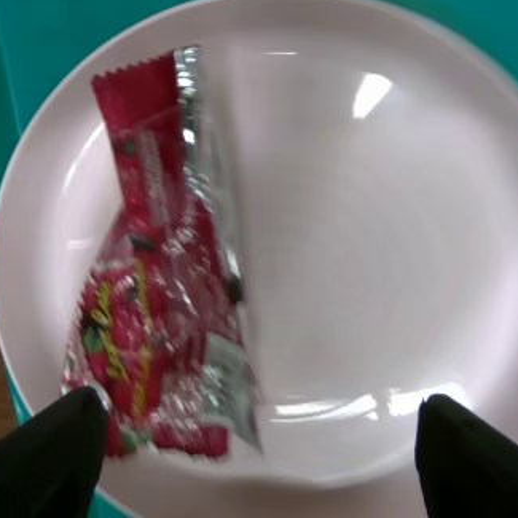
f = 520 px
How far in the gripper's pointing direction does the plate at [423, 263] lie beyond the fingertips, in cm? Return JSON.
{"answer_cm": 8.0}
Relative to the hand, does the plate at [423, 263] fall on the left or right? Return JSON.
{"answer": "right"}
